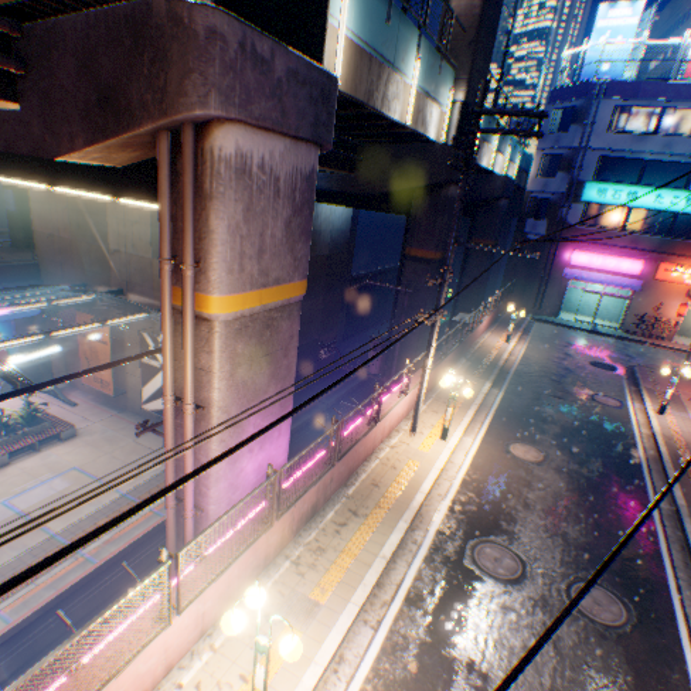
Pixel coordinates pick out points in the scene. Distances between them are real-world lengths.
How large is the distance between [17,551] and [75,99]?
15.5 m

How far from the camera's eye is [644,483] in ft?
46.2

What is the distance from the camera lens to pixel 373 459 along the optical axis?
12996 mm

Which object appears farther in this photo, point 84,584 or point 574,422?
point 574,422

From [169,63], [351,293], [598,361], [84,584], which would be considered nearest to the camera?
[169,63]

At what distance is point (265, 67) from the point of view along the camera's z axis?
7597 mm

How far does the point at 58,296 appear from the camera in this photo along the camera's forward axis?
23.2 m

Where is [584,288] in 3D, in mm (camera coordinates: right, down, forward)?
(17885, -4193, 34598)

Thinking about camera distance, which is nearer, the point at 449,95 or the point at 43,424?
the point at 449,95

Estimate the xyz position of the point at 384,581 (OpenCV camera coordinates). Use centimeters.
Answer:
(80, 487, 906)

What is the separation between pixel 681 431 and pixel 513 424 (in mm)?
6933

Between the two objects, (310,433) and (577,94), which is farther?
(577,94)

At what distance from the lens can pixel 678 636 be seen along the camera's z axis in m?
8.73

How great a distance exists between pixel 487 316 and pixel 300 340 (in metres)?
12.2

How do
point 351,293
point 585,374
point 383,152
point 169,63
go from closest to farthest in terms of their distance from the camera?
point 169,63 → point 383,152 → point 585,374 → point 351,293

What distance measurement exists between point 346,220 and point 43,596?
26.9 meters

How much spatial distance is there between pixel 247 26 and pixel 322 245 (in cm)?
2340

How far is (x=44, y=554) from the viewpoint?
1550cm

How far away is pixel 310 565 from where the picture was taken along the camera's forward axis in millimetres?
8959

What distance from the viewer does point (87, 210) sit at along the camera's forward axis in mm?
23265

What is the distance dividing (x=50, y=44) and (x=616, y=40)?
119ft

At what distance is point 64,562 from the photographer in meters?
15.3

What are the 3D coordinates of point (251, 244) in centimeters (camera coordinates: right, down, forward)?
(-174, -184, 846)
